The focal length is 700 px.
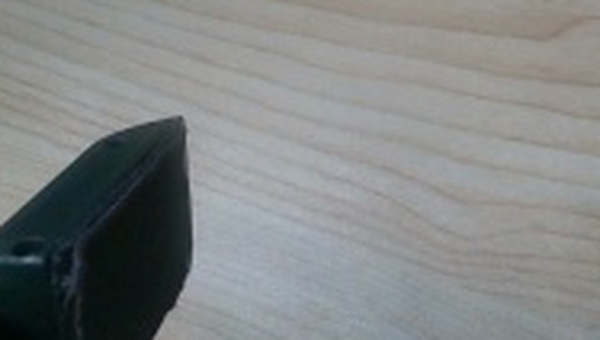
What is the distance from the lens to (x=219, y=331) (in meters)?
0.137

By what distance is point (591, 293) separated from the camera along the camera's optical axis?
4.94 inches

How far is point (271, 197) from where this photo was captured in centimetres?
15.5

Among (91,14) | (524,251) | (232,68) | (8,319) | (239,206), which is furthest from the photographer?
(91,14)

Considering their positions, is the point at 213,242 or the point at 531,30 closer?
the point at 213,242

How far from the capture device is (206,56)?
19.0cm

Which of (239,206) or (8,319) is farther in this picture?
(239,206)

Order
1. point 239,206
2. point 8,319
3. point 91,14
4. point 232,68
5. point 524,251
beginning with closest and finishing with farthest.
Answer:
point 8,319 < point 524,251 < point 239,206 < point 232,68 < point 91,14

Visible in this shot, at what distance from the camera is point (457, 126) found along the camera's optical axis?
157mm

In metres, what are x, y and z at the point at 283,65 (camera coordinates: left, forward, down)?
(0.004, 0.182, -0.027)

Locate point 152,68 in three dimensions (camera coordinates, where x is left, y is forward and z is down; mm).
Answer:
(39, 191, -27)

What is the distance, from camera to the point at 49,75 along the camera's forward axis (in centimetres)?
19.7

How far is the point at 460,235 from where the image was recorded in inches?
5.47

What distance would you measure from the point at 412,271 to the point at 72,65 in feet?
0.379

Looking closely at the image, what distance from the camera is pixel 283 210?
0.152 metres

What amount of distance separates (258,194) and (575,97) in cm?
7.6

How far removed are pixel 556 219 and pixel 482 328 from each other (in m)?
0.028

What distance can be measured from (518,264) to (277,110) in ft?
0.230

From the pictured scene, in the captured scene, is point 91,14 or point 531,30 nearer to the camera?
point 531,30

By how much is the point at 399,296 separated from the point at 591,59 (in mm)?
78

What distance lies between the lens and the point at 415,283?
13.5 centimetres

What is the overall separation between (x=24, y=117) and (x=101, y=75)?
0.072ft

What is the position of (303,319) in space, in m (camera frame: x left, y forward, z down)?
(-0.001, 0.135, 0.028)
